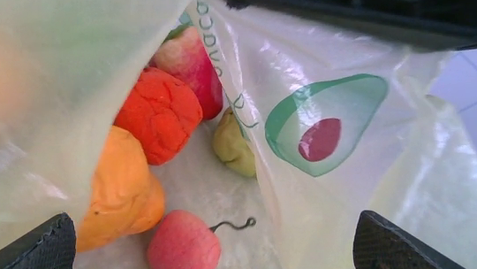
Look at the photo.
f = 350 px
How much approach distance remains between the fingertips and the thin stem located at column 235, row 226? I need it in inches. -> about 4.7 inches
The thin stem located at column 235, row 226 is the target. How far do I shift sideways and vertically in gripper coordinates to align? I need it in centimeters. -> 1.7 centimeters to the right, then 12.1 centimeters down
